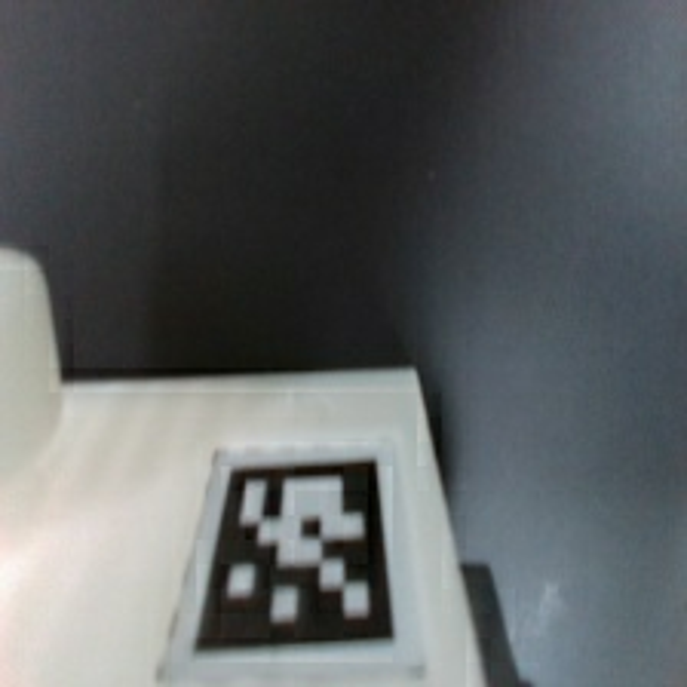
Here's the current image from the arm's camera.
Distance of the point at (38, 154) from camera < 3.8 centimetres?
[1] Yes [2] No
[2] No
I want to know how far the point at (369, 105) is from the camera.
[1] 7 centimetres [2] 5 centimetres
[1] 7 centimetres
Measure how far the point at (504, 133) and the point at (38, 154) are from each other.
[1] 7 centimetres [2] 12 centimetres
[1] 7 centimetres
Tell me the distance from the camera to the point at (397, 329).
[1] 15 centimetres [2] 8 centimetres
[2] 8 centimetres
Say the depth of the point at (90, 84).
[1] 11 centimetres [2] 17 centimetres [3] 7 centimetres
[3] 7 centimetres
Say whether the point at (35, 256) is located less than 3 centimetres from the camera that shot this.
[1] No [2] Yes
[1] No
